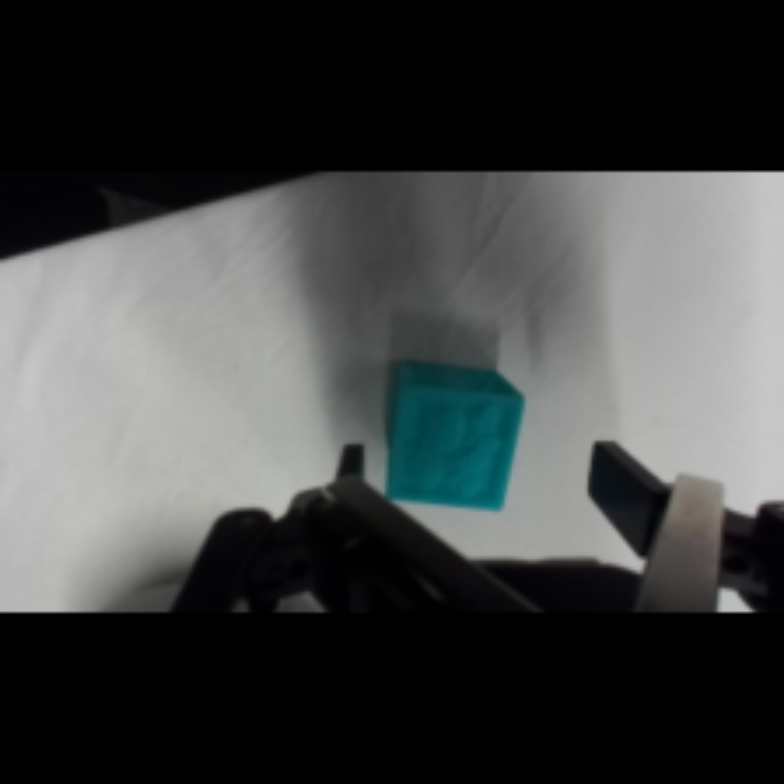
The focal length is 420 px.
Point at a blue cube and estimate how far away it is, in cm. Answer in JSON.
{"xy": [456, 432], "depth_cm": 18.2}
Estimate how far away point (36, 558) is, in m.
0.26
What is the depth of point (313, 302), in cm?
21.9
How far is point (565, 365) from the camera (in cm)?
22.6
